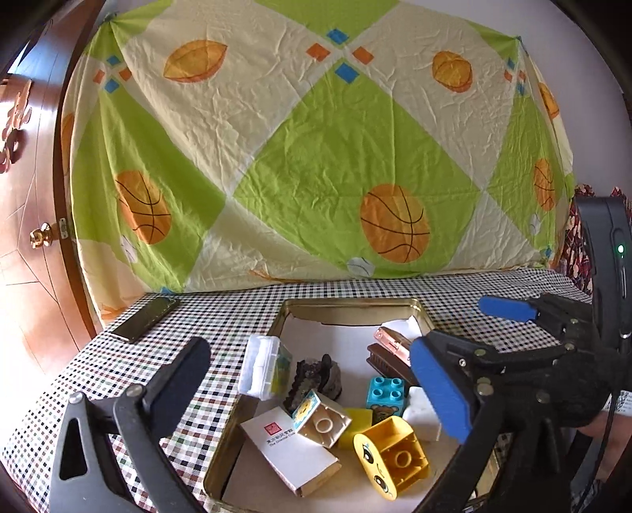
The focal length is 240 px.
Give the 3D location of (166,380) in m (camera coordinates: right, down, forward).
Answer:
(-0.052, 0.041, 0.071)

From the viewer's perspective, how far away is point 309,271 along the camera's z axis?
500 mm

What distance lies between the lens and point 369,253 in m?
0.464

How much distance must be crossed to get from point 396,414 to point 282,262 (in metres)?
0.370

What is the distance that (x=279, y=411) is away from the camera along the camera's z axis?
17.8 centimetres

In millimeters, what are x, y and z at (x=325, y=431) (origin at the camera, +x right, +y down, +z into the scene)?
(12, 117, 147)

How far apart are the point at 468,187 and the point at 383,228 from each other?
0.764ft

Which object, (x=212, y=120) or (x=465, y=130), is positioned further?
(x=465, y=130)

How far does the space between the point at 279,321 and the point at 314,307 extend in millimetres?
58

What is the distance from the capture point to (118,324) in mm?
358

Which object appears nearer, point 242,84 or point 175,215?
point 242,84

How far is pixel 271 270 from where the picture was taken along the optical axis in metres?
0.490

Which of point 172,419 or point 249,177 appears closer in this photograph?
point 172,419

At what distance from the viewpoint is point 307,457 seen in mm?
134

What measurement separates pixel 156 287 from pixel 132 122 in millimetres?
373

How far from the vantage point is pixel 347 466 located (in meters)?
0.143

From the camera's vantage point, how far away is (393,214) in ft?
1.441

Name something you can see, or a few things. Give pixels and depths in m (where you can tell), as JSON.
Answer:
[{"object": "cream block", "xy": [322, 418], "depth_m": 0.151}, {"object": "gold tin tray", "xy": [352, 307], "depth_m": 0.342}, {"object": "dark phone", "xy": [143, 317], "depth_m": 0.377}, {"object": "wooden door", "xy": [27, 236]}, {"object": "patterned sheet", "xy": [316, 158], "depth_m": 0.396}, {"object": "clear plastic box", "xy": [263, 369]}]
